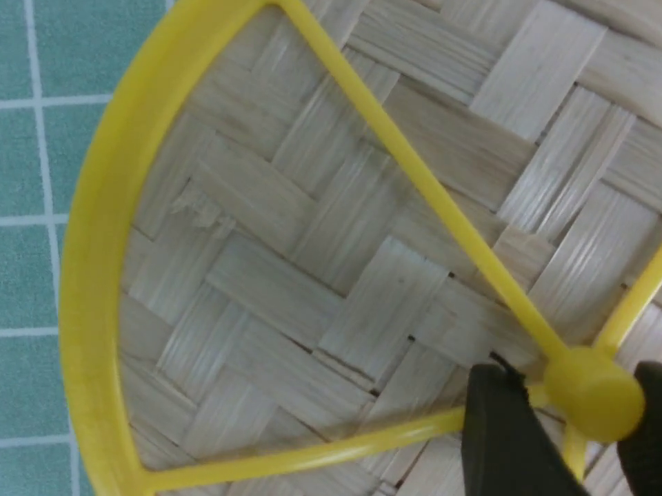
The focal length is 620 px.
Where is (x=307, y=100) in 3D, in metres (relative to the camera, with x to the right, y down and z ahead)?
(-0.005, -0.031, 0.131)

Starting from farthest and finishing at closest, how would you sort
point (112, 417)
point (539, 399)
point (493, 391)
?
point (112, 417) → point (539, 399) → point (493, 391)

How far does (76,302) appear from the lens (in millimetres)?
144

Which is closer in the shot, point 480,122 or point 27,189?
point 480,122

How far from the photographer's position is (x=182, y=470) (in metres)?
0.143

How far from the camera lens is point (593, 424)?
0.112 meters

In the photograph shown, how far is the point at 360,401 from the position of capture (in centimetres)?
13.4

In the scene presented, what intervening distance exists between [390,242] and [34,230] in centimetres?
14.0

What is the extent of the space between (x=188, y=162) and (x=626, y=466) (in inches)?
4.09

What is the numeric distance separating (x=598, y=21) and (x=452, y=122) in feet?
0.112

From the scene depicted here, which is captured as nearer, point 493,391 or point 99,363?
point 493,391

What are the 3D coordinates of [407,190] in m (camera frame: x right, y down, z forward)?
(0.016, -0.012, 0.129)

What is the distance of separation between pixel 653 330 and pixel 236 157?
9.2 centimetres

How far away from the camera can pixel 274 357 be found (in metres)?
0.136

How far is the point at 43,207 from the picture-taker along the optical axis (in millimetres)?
211

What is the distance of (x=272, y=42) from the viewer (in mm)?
132

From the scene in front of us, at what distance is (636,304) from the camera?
123 mm

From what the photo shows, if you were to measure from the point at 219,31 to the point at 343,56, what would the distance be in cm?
2.8

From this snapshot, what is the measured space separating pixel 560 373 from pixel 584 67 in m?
0.060

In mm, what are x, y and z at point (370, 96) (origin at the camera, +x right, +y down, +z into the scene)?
(8, -31, 127)

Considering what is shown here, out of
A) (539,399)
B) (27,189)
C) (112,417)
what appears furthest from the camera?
(27,189)

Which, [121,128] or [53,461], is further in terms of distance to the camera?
[53,461]

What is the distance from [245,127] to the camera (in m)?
0.133
